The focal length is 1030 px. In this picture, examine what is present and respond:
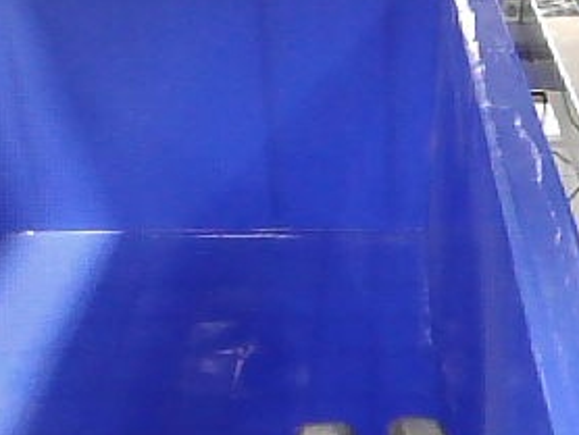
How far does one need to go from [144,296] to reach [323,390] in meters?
0.128

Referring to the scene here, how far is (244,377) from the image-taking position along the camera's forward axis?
1.573 ft

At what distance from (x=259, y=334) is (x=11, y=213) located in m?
0.189

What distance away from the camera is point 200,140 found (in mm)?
582

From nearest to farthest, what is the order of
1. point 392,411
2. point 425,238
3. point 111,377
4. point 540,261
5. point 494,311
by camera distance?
1. point 540,261
2. point 494,311
3. point 392,411
4. point 111,377
5. point 425,238

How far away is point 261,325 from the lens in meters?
0.519

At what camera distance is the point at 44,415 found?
46.4 cm

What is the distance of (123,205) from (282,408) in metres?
0.197

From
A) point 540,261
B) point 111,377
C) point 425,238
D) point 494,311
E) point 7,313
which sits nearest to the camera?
point 540,261

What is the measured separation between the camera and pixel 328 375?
18.78 inches

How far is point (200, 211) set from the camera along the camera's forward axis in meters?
0.603

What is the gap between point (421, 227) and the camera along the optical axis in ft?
1.938

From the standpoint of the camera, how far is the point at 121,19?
55.3 centimetres

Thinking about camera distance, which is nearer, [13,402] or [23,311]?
[13,402]

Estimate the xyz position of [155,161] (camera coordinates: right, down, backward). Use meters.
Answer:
(-0.076, -0.032, -0.590)

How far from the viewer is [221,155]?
1.920 ft

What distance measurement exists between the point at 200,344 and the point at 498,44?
21.9cm

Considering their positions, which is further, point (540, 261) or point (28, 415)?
point (28, 415)

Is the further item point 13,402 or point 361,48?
point 361,48

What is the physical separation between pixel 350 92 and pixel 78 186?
168 mm

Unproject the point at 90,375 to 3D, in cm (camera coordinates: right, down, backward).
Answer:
(-9.3, 7.5, -49.0)

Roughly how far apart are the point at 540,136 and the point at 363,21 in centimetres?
25.6

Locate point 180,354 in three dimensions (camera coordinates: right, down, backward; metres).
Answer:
(-0.053, 0.067, -0.500)
